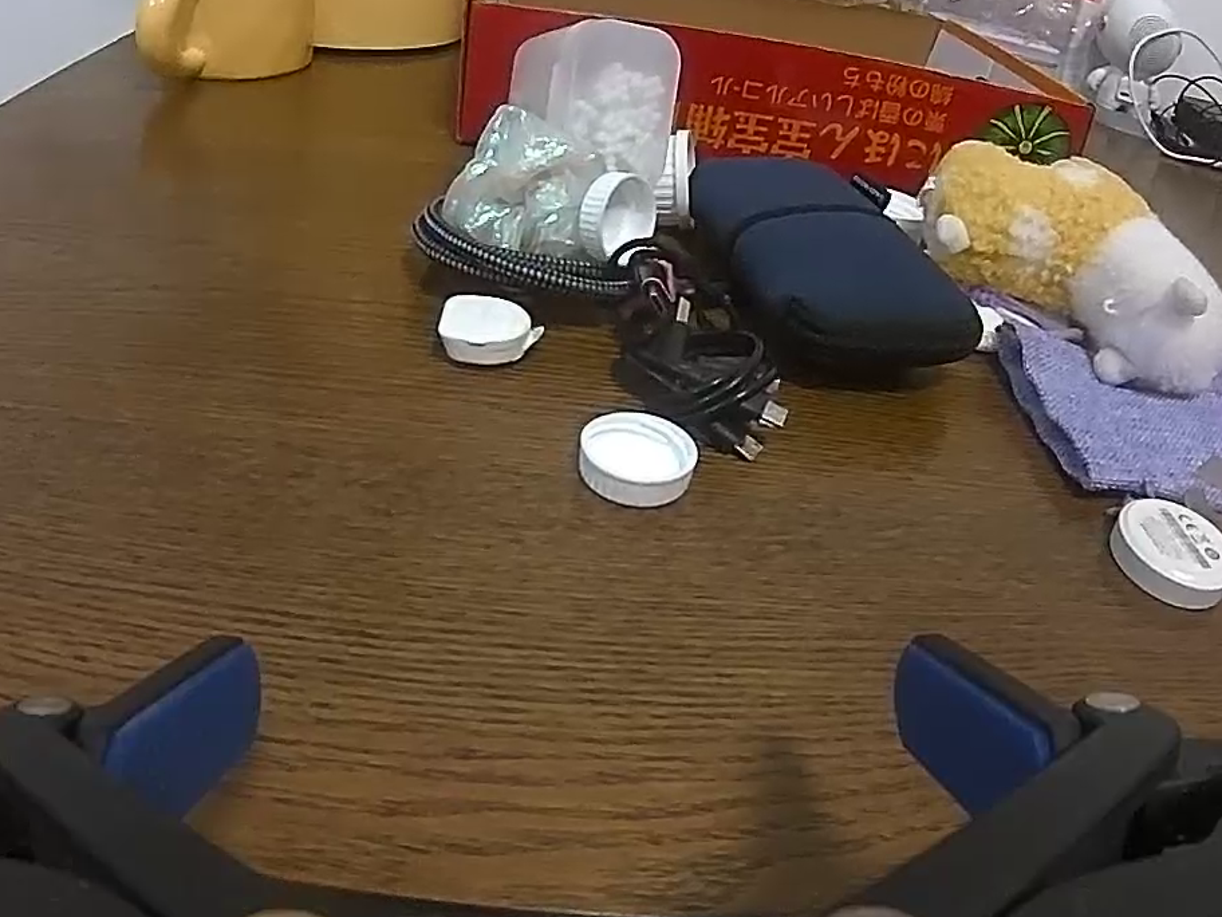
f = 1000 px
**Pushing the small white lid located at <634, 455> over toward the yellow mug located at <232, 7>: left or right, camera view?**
left

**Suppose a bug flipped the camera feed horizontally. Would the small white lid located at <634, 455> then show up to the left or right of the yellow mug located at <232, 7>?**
left

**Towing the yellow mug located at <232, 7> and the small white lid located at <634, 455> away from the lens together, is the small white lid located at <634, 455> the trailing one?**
yes

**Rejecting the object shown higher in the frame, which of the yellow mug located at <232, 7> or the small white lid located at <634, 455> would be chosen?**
the small white lid

